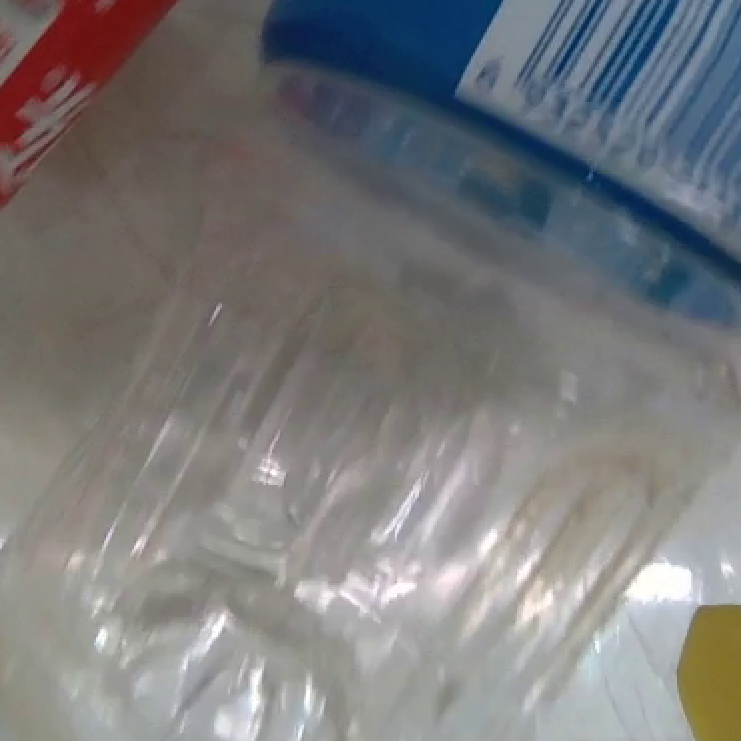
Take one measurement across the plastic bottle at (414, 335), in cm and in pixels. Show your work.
Physical size: about 8.9 cm
Edge pixels: (212, 222), (691, 491)
Size in the image = sqrt((691 - 212)^2 + (491 - 222)^2) = 549 px
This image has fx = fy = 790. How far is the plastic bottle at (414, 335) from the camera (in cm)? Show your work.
Distance = focal length * physical size / size in the image = 790 * 8.9 / 549 = 12.8 cm
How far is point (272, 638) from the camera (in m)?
0.130
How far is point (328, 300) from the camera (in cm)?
11.9
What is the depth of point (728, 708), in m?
0.085
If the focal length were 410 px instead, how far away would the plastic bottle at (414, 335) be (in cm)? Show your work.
Distance = focal length * physical size / size in the image = 410 * 8.9 / 549 = 6.6 cm
